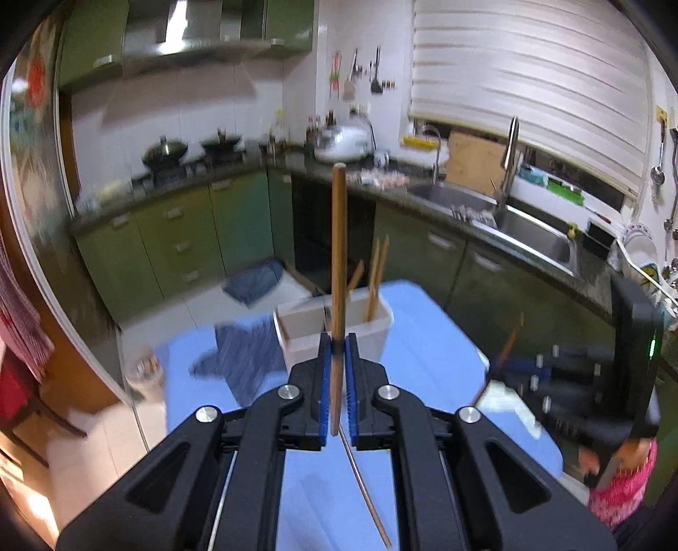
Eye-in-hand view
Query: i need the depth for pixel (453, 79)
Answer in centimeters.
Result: 100.5 centimeters
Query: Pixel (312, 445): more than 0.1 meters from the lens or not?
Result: no
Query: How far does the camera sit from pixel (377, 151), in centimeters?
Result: 142.3 centimeters
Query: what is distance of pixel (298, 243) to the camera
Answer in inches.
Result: 62.9 inches
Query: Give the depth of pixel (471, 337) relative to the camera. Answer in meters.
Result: 0.892 meters
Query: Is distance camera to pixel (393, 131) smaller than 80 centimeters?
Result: no
